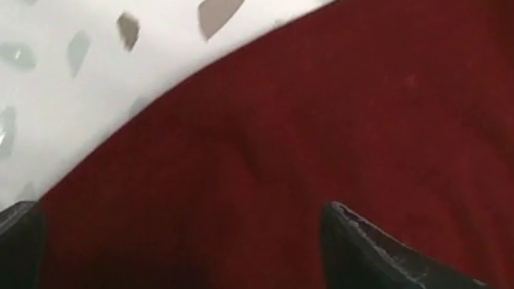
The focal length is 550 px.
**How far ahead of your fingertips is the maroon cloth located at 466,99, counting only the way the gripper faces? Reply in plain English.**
7.6 centimetres forward.

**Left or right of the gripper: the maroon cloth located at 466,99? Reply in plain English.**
From what I can see, right.

